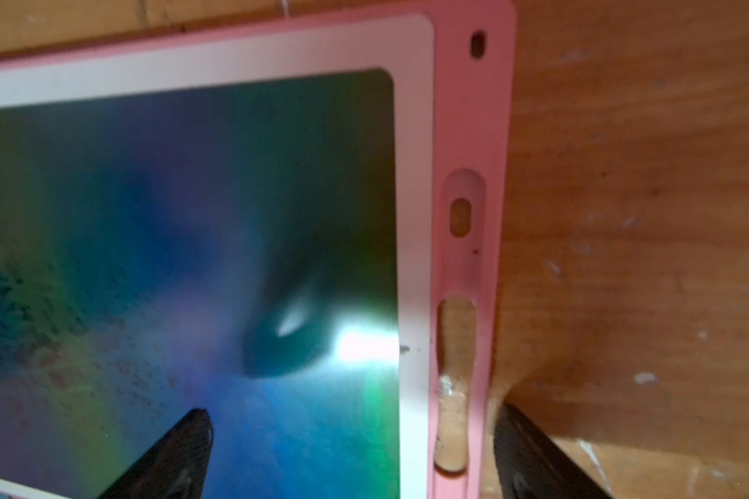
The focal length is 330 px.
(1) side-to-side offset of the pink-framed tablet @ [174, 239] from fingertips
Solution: 5.7 cm left
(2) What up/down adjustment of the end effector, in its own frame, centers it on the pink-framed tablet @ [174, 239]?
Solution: 4.3 cm up
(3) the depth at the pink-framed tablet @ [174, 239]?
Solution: 10.1 cm
